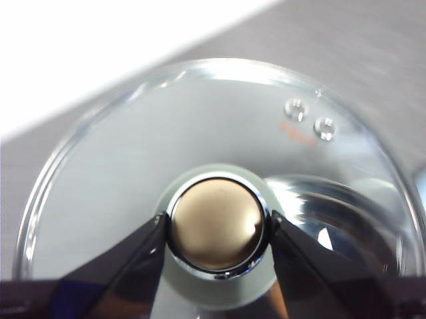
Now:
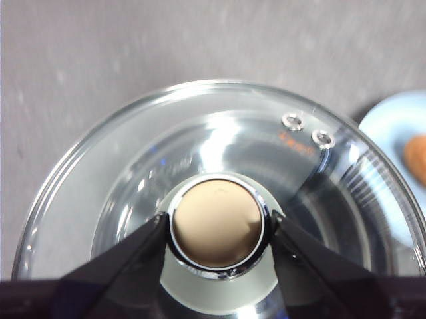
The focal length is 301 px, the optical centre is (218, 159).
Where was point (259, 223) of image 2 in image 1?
moved
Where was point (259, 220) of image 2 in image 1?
moved
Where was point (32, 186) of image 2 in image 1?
hidden
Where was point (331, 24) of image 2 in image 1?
[409, 100]
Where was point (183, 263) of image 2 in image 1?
moved
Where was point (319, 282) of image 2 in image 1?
on the gripper
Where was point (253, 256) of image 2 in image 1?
moved
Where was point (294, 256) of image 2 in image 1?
on the gripper
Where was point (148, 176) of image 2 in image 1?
hidden
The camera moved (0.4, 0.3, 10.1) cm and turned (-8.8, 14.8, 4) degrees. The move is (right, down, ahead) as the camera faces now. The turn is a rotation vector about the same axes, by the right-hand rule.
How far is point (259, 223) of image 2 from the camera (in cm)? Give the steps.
In image 1: it moved, so can't triangulate
Depth ≈ 11.7 cm
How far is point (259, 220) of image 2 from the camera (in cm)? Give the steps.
In image 1: it moved, so can't triangulate
Depth ≈ 11.8 cm
